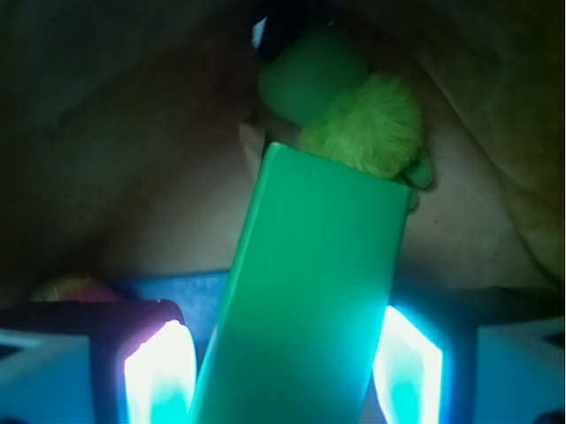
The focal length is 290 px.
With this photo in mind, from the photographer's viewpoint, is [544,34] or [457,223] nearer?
[544,34]

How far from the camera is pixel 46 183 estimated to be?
11.7 centimetres

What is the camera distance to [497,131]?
89 millimetres

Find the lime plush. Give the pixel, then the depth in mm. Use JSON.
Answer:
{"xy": [367, 123], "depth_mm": 102}

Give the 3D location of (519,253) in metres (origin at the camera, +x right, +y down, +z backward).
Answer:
(0.107, 0.016, -0.116)

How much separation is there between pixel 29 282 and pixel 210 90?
5.00 inches

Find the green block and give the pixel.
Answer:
(310, 291)

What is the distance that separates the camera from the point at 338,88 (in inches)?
4.14

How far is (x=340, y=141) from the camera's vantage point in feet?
0.349

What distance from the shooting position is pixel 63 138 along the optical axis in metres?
0.108

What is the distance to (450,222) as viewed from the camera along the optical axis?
0.125 metres

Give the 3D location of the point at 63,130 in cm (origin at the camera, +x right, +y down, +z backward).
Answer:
(-7.7, -3.2, -10.5)

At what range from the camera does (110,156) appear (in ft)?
0.422

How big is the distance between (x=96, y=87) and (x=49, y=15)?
31 millimetres

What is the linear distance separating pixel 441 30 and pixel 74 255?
17.6 centimetres

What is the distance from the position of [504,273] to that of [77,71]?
176 millimetres

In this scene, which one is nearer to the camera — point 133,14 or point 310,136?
point 133,14

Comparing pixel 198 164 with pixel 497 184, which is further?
pixel 198 164

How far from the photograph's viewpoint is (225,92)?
142 mm
